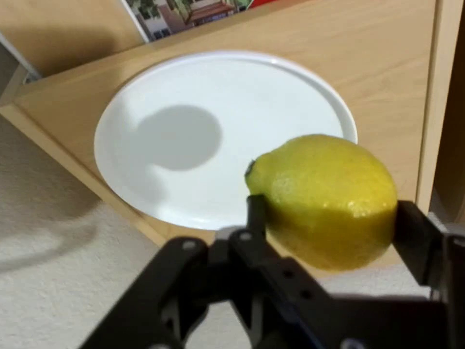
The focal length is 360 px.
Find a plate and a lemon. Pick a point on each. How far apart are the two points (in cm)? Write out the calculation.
Plate: at (212, 108), depth ≈ 32.1 cm
Lemon: at (321, 180), depth ≈ 14.8 cm
Gap across the image ≈ 9.7 cm
Depth gap = 32.1 − 14.8 = 17.3 cm
Total distance = √(gap across the image² + depth gap²) = √(9.7² + 17.3²) = 19.8 cm
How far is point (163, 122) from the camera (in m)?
0.331
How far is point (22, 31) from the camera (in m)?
0.298
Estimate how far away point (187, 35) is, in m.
0.281
